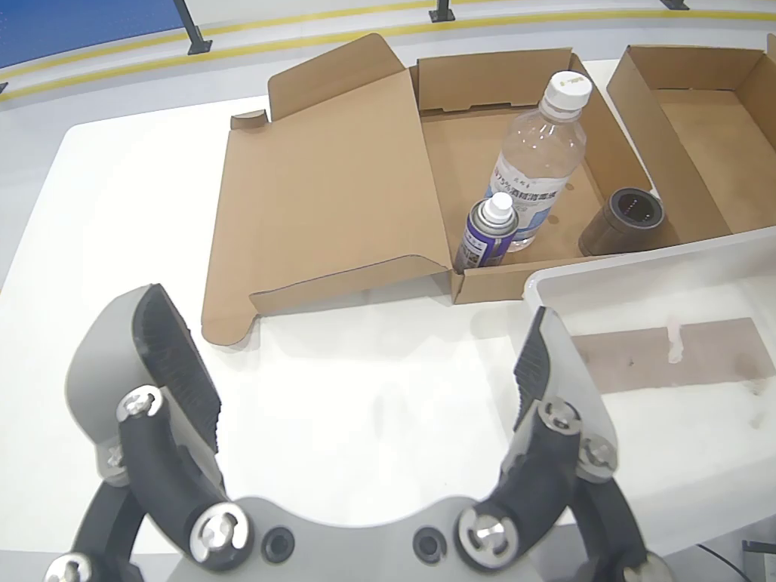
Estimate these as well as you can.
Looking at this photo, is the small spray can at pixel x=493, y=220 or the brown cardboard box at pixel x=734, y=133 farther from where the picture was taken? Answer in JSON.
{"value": "brown cardboard box"}
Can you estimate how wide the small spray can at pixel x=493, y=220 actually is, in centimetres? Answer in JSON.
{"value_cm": 4.0}
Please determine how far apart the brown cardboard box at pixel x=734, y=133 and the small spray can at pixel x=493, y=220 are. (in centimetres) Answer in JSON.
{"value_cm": 46.2}
